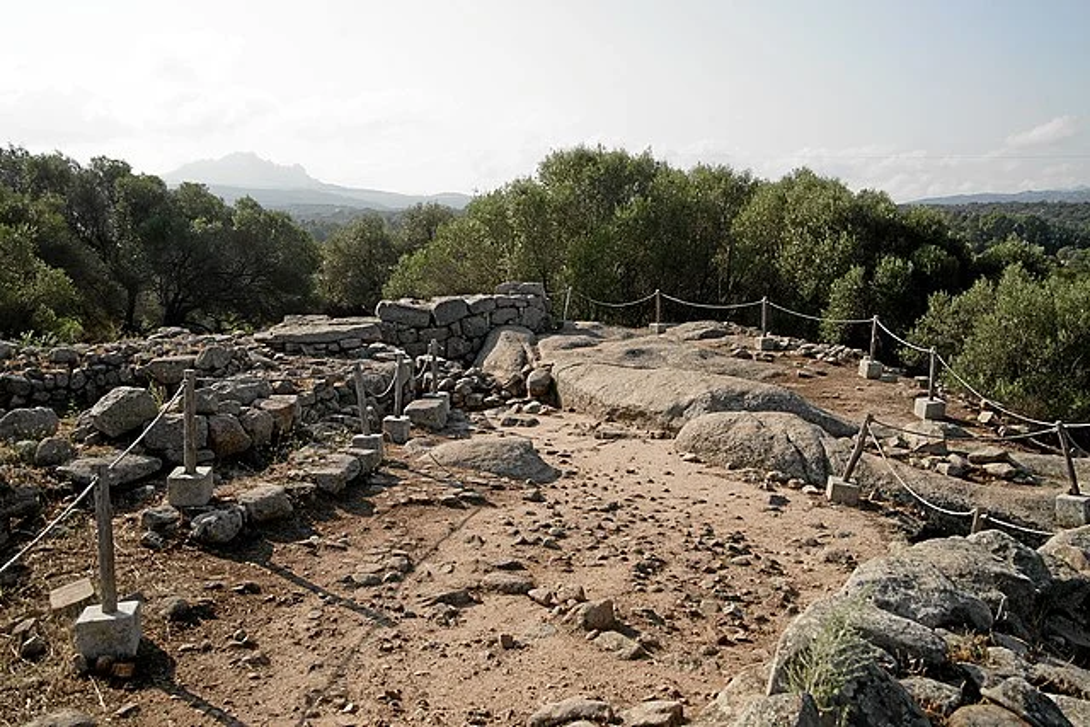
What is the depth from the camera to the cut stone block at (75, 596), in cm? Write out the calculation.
Edge pixels: (49, 605), (95, 589)
Actual span across the line of sight ≈ 34.3 cm
Span in the image = √((95 − 49)² + (605 − 589)²) = 49 px
Focal length ≈ 780 px
Distance = focal length × actual span ÷ span in the image = 780 × 34.3 ÷ 49 = 546.0 cm
